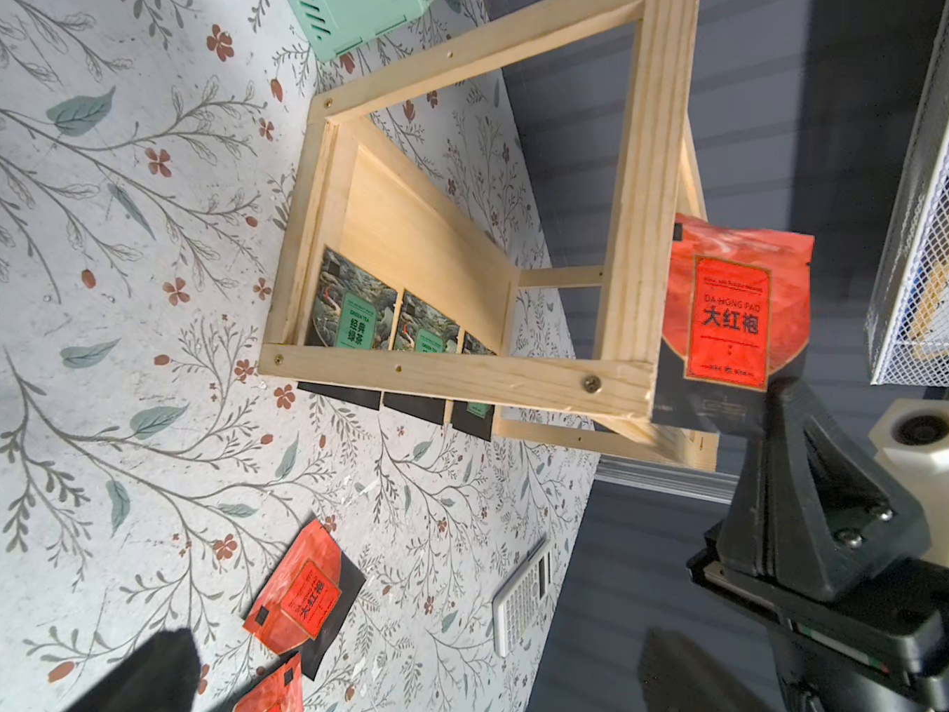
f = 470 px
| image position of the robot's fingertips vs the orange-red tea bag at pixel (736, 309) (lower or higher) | Lower. |
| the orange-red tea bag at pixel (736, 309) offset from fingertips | 137 mm right; 25 mm up; 130 mm forward. |
